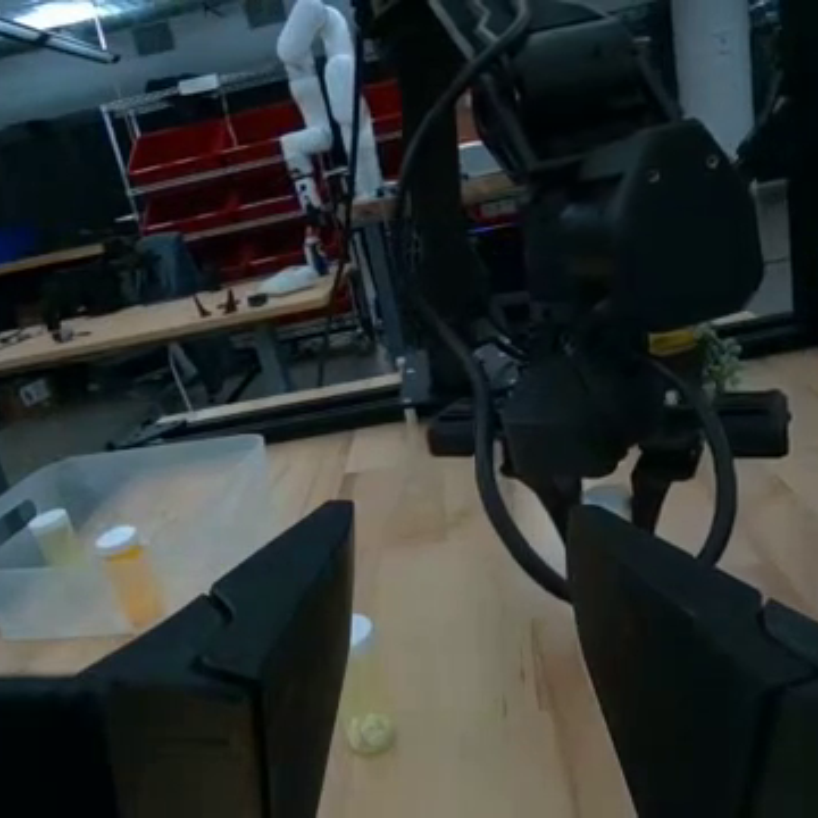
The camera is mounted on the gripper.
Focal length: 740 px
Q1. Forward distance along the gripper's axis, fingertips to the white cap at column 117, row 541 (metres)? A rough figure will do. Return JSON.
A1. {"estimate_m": 0.31}

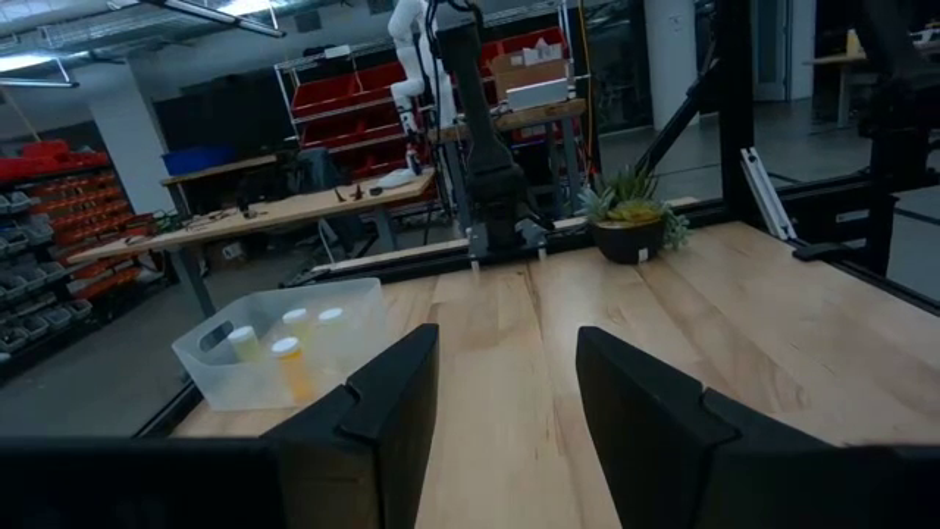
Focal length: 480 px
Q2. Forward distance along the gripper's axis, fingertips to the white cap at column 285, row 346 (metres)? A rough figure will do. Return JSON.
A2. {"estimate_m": 0.31}

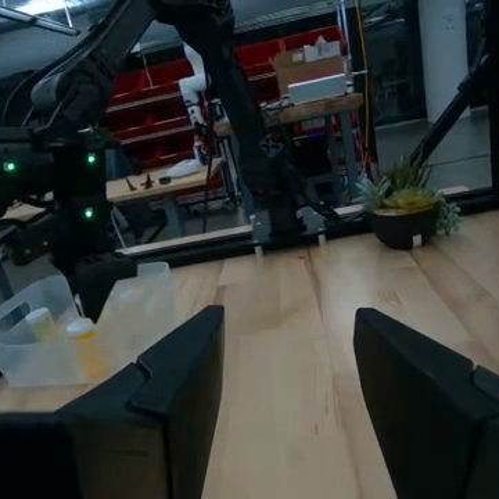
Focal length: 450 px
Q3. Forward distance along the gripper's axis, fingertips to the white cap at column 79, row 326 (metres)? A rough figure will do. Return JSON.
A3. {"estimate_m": 0.31}

